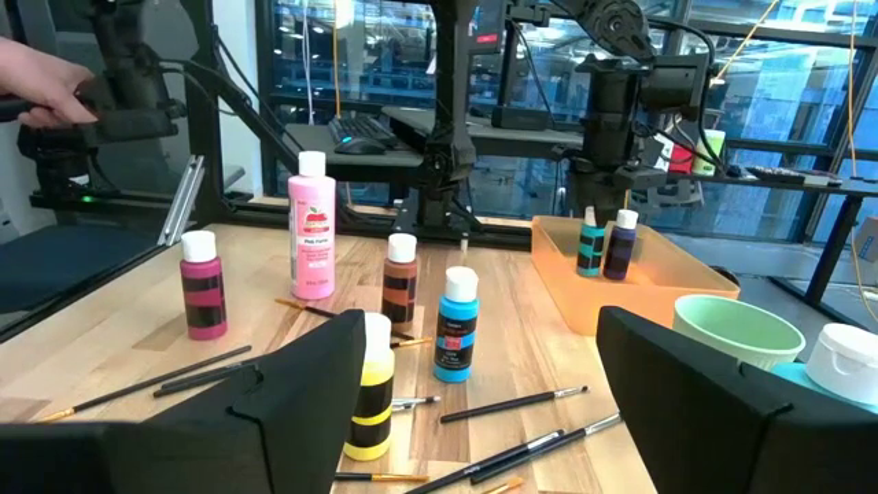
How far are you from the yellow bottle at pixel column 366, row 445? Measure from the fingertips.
~23.0 centimetres
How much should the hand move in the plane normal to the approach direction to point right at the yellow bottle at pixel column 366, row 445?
6.5 centimetres left and 17.4 centimetres down
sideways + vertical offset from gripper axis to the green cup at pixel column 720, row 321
20.7 centimetres right and 12.4 centimetres down
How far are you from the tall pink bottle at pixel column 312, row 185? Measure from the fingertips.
~39.5 centimetres
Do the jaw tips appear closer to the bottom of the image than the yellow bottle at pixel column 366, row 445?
no
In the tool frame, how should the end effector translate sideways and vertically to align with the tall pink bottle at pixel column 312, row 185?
15.3 centimetres left and 4.9 centimetres down
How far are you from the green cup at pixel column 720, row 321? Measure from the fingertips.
~32.2 centimetres
